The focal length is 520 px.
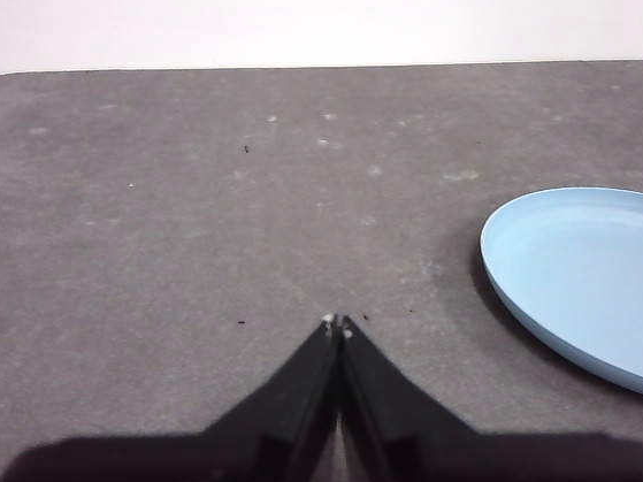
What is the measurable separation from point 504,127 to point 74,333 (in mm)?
467

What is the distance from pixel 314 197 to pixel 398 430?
0.361m

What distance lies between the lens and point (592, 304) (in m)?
0.315

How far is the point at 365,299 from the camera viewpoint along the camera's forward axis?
325mm

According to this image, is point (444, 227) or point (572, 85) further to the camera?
point (572, 85)

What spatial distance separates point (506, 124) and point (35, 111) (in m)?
0.527

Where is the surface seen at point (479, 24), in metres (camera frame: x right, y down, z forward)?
(0.230, -0.316, 0.752)

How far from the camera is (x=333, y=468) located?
234mm

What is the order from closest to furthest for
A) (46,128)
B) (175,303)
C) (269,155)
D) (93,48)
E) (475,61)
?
(175,303) → (269,155) → (46,128) → (93,48) → (475,61)

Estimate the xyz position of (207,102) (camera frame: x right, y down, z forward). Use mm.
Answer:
(-135, -164, 623)

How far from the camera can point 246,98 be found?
2.101 ft

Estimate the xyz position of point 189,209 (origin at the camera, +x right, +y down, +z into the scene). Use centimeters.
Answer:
(-10.4, -2.5, 41.5)

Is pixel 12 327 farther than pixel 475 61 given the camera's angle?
No

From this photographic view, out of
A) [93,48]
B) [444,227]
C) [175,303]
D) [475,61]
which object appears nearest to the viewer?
[175,303]

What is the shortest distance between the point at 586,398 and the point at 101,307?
27.3 centimetres

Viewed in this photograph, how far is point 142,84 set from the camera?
679mm

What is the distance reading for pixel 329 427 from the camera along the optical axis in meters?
0.112

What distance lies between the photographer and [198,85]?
677 millimetres

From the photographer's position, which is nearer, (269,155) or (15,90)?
(269,155)

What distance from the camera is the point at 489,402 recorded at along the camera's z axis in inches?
10.27

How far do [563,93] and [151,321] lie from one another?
0.591 meters

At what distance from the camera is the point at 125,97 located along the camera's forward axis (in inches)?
25.02

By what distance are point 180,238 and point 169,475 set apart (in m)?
0.340
